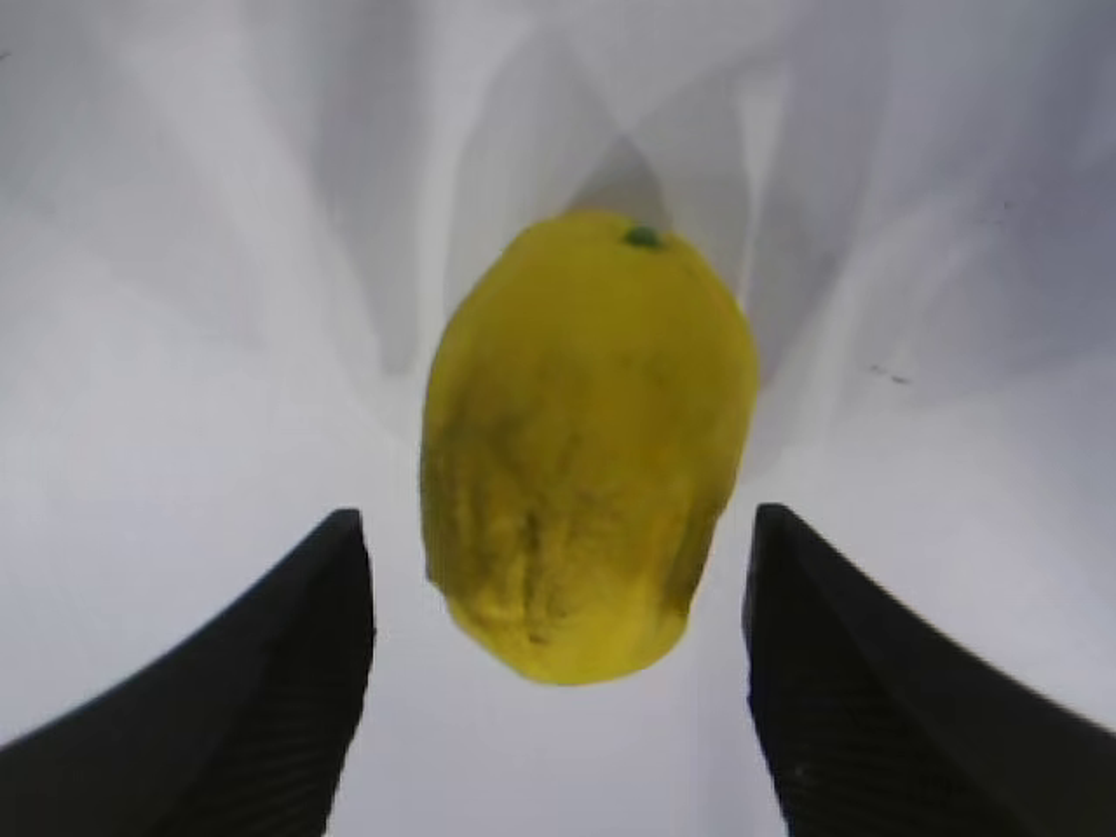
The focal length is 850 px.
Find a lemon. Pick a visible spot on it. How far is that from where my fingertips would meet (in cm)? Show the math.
Where the fingertips would meet: pixel (553, 566), depth ≈ 12.1 cm
Lemon: pixel (583, 445), depth ≈ 9.9 cm
Ahead = object depth − fingertip depth = 9.9 − 12.1 = -2.2 cm
Right of the fingertips ≈ 0.4 cm
Down from the fingertips ≈ -1.9 cm
Straight-line distance = √(ahead² + right² + down²) = √((-2.2)² + 0.4² + (-1.9)²) = 2.9 cm
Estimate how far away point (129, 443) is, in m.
0.153
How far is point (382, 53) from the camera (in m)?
0.123
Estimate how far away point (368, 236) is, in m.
0.135
